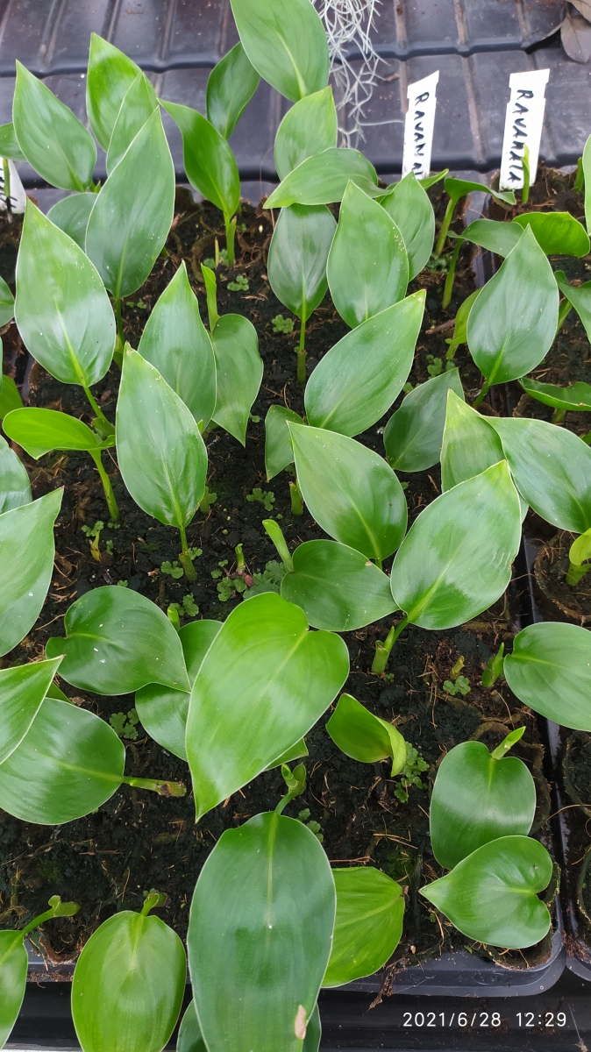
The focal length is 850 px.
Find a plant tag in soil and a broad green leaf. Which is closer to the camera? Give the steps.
Plant tag in soil: pixel (523, 126), depth ≈ 54.1 cm
Broad green leaf: pixel (259, 695), depth ≈ 32.1 cm
Depths: 32.1 < 54.1
Answer: broad green leaf
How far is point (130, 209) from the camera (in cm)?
45.2
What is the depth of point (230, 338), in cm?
47.0
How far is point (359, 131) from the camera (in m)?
0.629
